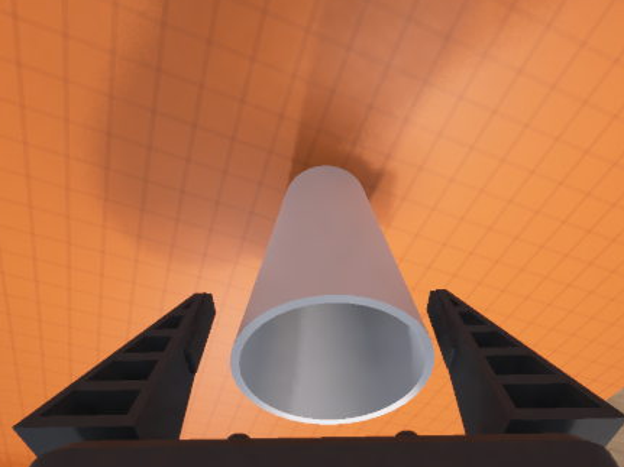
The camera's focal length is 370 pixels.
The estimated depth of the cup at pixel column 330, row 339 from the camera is 16.6 centimetres.
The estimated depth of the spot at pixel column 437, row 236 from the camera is 22.8 centimetres.
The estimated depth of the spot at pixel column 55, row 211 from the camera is 22.1 centimetres.
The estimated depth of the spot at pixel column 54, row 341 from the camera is 28.4 centimetres.
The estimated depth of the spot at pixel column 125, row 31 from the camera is 17.0 centimetres.
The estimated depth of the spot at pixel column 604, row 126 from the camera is 18.9 centimetres.
